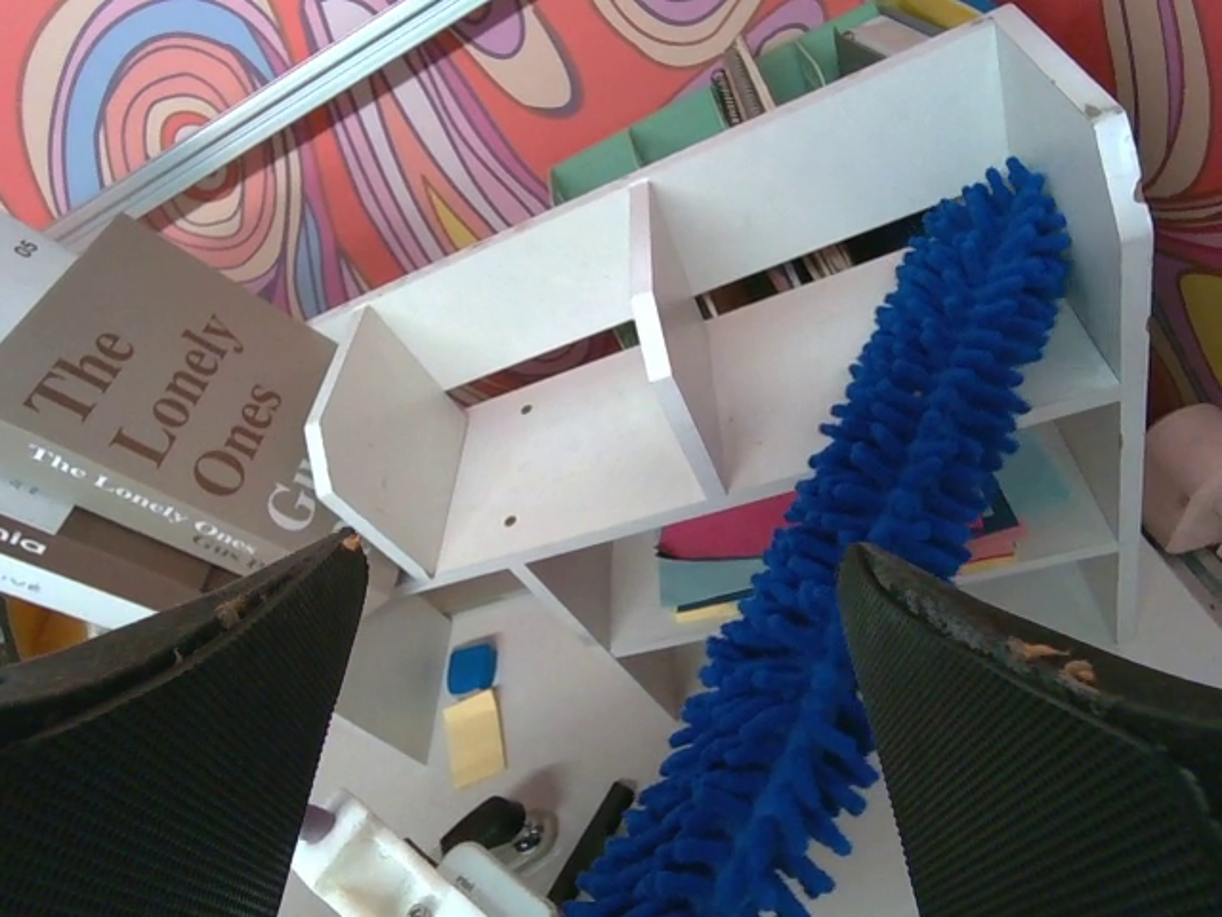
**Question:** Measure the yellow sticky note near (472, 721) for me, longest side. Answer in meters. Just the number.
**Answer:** 0.072

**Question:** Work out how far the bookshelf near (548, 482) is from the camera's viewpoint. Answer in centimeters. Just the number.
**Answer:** 46.0

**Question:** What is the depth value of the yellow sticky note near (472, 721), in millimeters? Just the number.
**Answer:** 678

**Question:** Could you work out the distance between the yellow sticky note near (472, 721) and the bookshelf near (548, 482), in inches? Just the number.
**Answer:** 12.6

